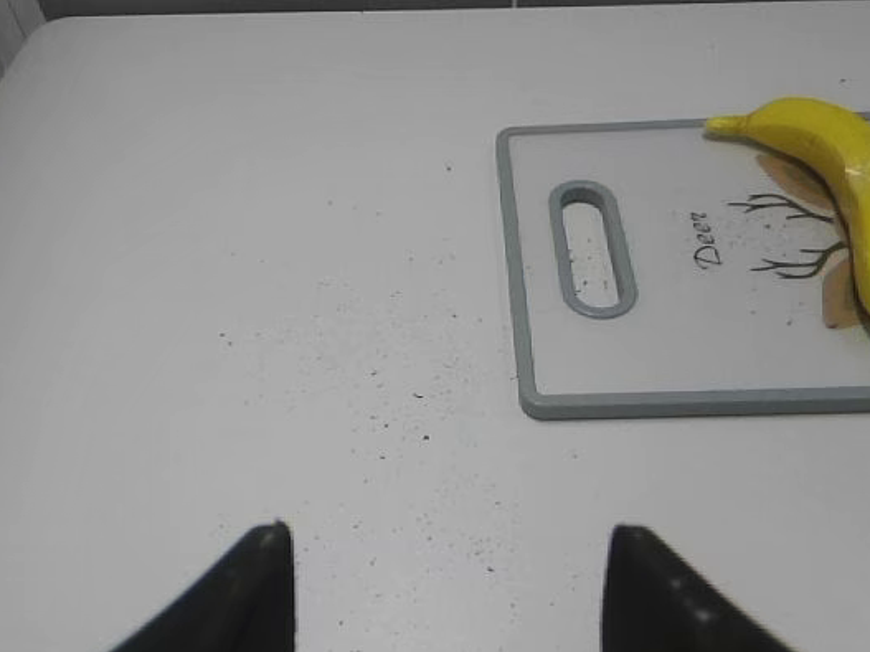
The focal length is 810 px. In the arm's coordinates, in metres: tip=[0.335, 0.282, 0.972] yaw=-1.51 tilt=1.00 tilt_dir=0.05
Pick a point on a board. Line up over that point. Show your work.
Board: pixel (677, 354)
Going straight down, the gripper lands: below the picture
Gap right in the picture ~ 0.125 m
Gap up in the picture ~ 0.213 m
Picture right, in the arm's axes = (cos(yaw), sin(yaw)) = (cos(-1.51), sin(-1.51)) = (0.061, -0.998)
Picture up, in the arm's axes = (-sin(yaw), cos(yaw)) = (0.998, 0.061)
Move = gap right * picture right + gap up * picture up = 0.125 * (0.061, -0.998) + 0.213 * (0.998, 0.061) = (0.220, -0.112) m
Target = tip + move = (0.335, 0.282) + (0.220, -0.112) = (0.555, 0.170) m
Length of the move = sqrt(0.220**2 + (-0.112)**2) = 0.247 m
Already lined up (within 0.02 m)? 0.247 >= 0.02, so no
